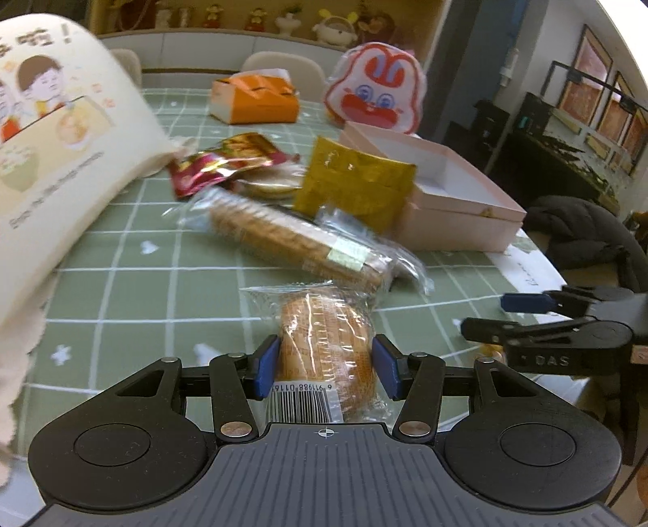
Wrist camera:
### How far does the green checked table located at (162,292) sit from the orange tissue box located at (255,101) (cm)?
41 cm

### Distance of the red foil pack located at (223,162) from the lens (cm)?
30 cm

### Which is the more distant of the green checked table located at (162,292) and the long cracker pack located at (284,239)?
The long cracker pack

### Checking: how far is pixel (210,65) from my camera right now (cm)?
105 cm

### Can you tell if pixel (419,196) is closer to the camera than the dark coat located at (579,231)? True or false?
True

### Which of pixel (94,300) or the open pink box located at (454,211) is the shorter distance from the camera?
Pixel (94,300)

